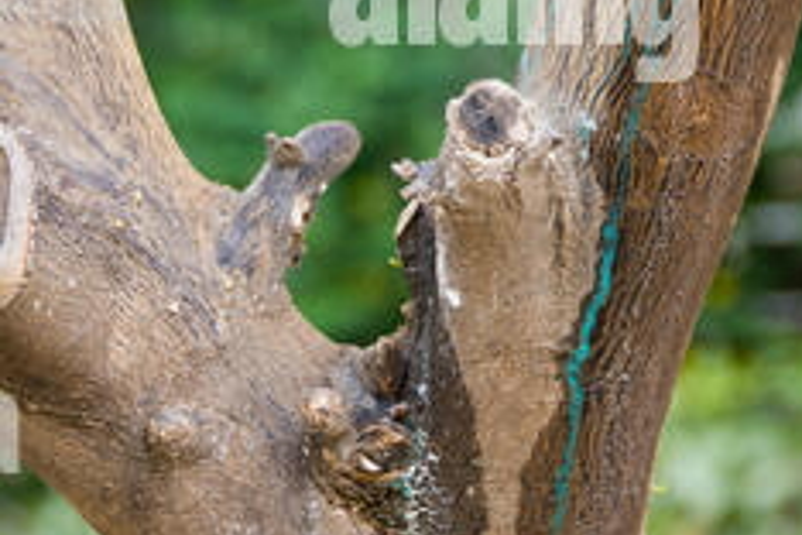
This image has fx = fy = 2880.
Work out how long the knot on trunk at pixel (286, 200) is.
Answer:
Approximately 52 mm.
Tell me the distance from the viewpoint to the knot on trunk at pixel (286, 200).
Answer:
The depth is 835 mm.
